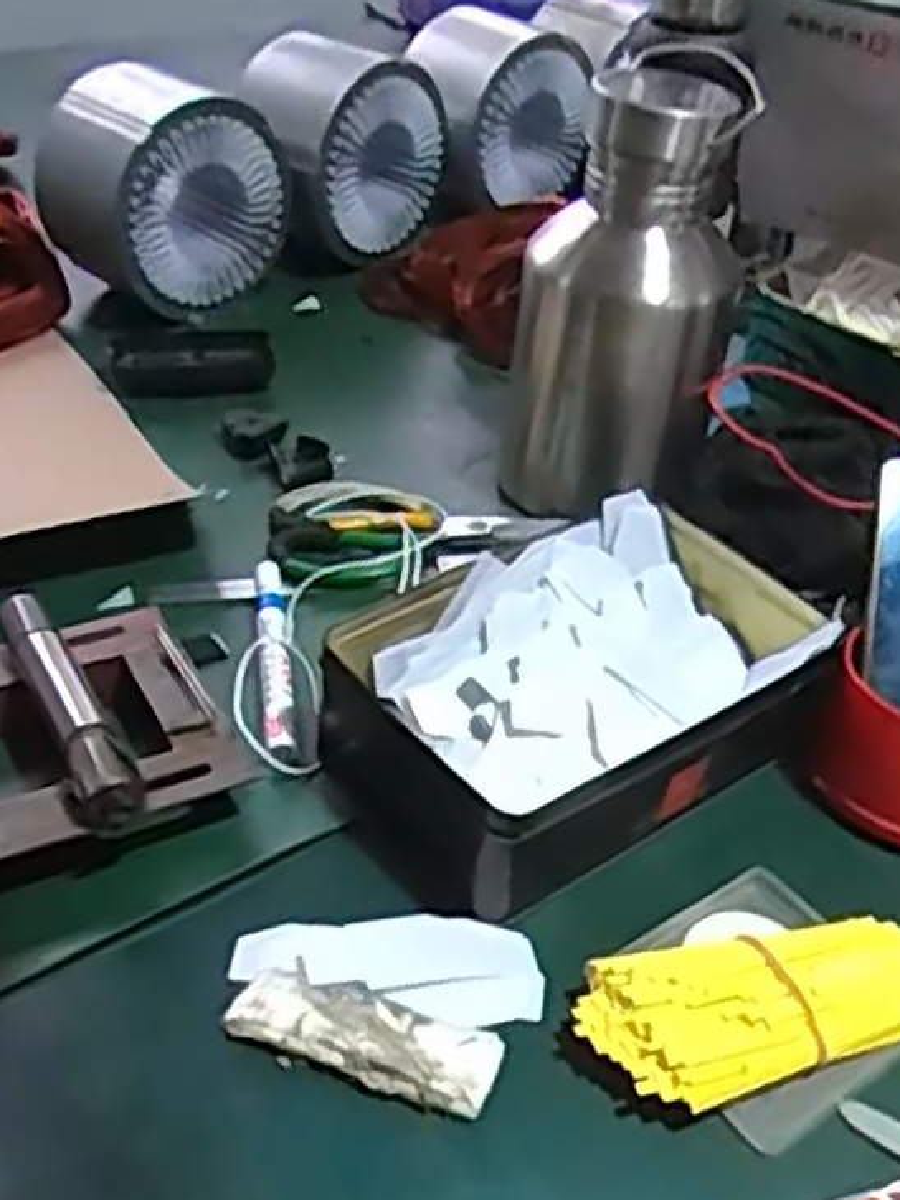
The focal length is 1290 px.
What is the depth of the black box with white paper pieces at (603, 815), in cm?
61.0
